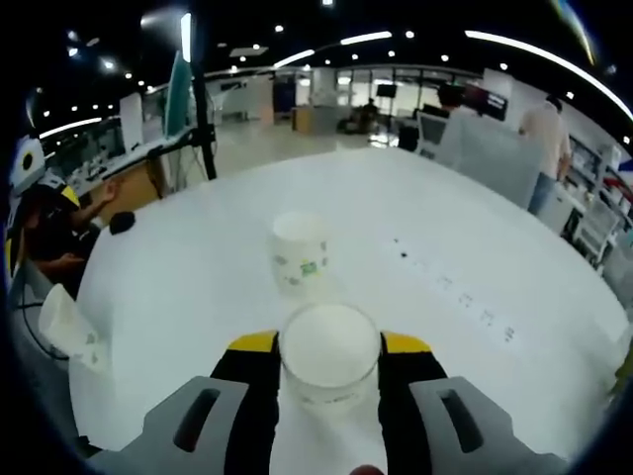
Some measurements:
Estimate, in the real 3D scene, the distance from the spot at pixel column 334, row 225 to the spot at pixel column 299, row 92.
566.9cm
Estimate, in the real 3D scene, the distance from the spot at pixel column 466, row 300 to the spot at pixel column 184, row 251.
43.0cm
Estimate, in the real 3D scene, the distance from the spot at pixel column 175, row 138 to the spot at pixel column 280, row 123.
525.9cm
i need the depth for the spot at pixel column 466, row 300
22.9cm
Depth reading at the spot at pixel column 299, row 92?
445.0cm
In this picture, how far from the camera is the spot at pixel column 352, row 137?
477.0cm
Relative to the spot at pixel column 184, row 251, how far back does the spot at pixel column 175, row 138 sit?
11.5cm
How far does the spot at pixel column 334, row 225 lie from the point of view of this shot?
35.5cm
